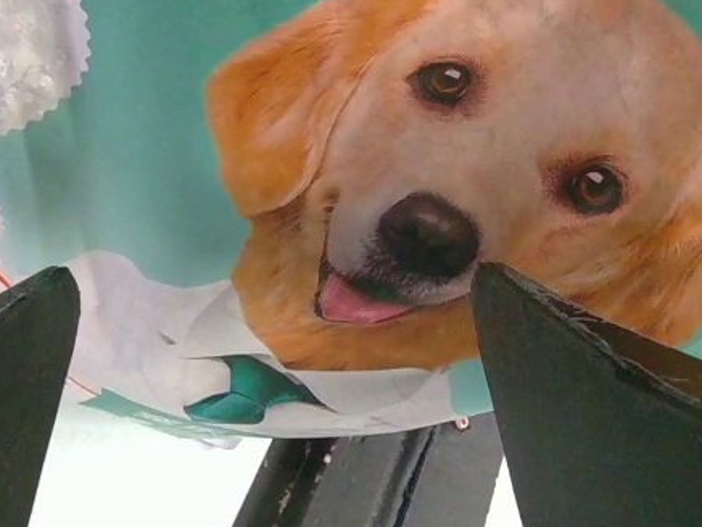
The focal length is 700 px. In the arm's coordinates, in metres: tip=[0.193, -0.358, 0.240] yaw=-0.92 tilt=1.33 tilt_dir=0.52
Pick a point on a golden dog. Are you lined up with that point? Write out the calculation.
Golden dog: pixel (487, 115)
Where the gripper would land if it went straight down: (237, 301)
Offset right in the image: about 0.023 m
Offset up in the image: about 0.023 m
Image right, in the arm's axes = (cos(yaw), sin(yaw)) = (cos(-0.92), sin(-0.92)) = (0.606, -0.796)
Image up, in the arm's axes = (-sin(yaw), cos(yaw)) = (0.796, 0.606)
Move = offset right * image right + offset up * image up = 0.023 * (0.606, -0.796) + 0.023 * (0.796, 0.606) = (0.032, -0.004) m
New position = tip + move = (0.193, -0.358) + (0.032, -0.004) = (0.225, -0.362) m
Distance to move = sqrt(0.032^2 + (-0.004)^2) = 0.032 m
Lined up (within 0.02 m)? 0.032 >= 0.02, so no
